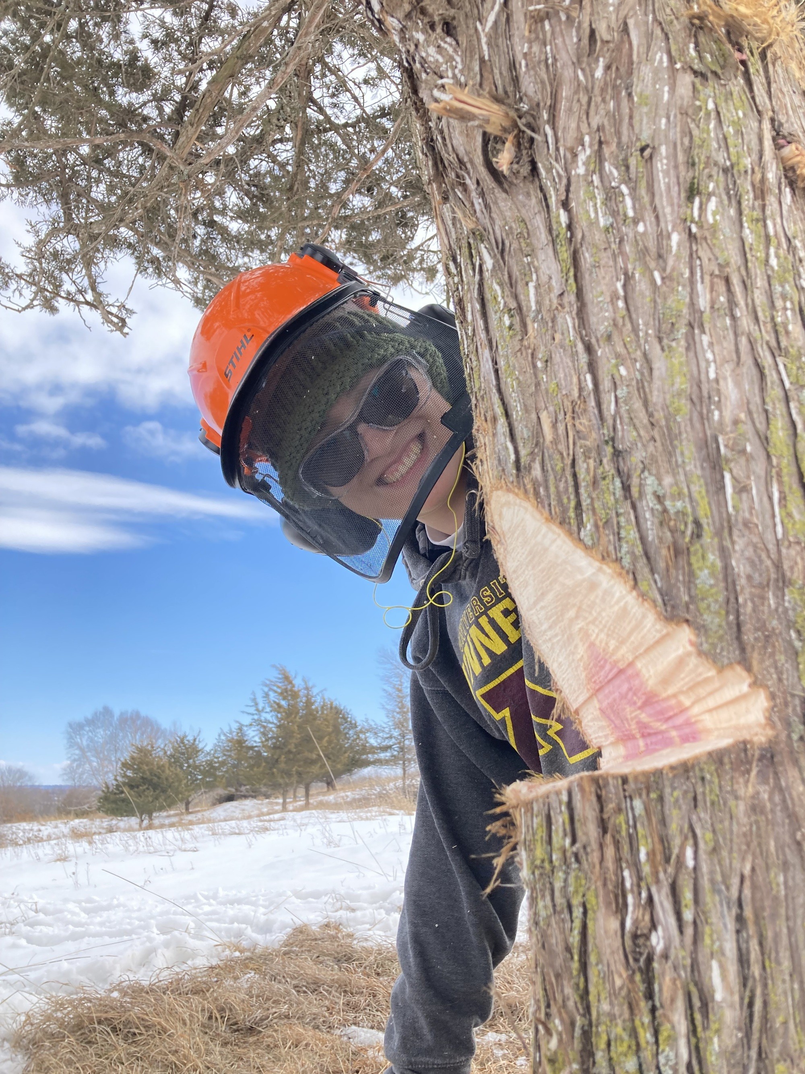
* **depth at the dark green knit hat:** 66.1cm.
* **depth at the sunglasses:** 66.4cm.
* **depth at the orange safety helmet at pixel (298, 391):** 66.6cm.
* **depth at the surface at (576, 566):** 36.8cm.
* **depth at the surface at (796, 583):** 33.3cm.
